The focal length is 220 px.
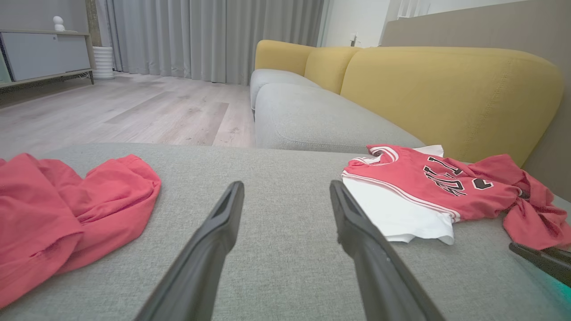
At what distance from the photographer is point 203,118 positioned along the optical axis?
67.68 inches

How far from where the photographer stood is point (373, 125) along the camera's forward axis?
79.1cm

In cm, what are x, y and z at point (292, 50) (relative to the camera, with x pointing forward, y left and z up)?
(251.5, -8.4, 140.0)

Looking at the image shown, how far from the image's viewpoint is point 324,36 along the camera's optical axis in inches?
117.39

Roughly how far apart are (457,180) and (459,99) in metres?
0.489

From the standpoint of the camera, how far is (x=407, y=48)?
1.048m

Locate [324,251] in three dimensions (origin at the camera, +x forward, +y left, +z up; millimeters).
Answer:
(214, -38, -79)

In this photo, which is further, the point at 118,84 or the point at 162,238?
the point at 118,84

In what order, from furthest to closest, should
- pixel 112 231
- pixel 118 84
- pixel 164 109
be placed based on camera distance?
pixel 118 84, pixel 164 109, pixel 112 231

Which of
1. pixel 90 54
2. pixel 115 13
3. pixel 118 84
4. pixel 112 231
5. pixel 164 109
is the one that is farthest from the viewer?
pixel 115 13

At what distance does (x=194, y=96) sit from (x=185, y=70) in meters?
1.259

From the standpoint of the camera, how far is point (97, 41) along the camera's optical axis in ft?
7.789

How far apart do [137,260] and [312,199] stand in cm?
19.3

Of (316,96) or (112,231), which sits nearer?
(112,231)

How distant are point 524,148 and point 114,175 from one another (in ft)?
3.573

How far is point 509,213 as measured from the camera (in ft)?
0.958

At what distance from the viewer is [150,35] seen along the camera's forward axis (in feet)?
9.686

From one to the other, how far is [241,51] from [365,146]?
3194 millimetres

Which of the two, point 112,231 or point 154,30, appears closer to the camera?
point 112,231

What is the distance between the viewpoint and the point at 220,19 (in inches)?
117.18

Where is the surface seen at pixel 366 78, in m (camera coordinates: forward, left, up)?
(1.275, -0.479, 0.541)

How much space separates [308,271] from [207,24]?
12.063ft

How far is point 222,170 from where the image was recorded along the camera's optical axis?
0.324 meters
